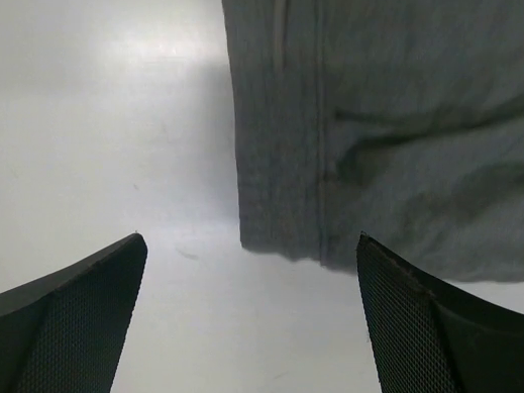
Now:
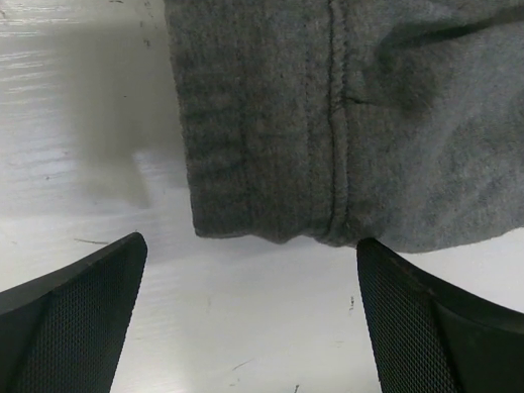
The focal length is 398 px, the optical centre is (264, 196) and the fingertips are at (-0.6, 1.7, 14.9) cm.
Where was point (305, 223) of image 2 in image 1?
[304, 246]
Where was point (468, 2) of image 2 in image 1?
[405, 125]
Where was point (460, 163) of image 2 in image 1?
[413, 219]
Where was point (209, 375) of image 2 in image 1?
[255, 384]
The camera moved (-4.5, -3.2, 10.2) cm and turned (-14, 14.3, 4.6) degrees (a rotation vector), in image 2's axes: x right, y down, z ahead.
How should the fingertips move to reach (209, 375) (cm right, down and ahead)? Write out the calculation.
Match in image 1: (255, 384)
Lens distortion: small
With the camera's turn undone = (255, 384) rotated by (14, -14.3, -4.6) degrees = (168, 283)
Disparity in y = 283 − 375 = -92 px
Pixels from centre = 283 − 196 = 87 px
Depth = (focal length × move down − pixels from centre × move ahead) ÷ disparity = (398 × (-3.2) − 87 × 10.2) ÷ (-92) = (-1273.6 − 887.4) ÷ (-92) = -2161 ÷ (-92) = 23.5 cm
Right of the camera = (x − centre x) × depth ÷ focal length = (209 − 264) × 23.5 ÷ 398 = -3.2 cm
Down from the camera = (y − centre y) × depth ÷ focal length = (375 − 196) × 23.5 ÷ 398 = 10.6 cm
From the fingertips = (right, down, depth) − fingertips = (-3.2, 10.6, 23.5) − (-0.6, 1.7, 14.9) = (-2.6, 8.9, 8.6) cm
Is that point where the fingertips would close? no
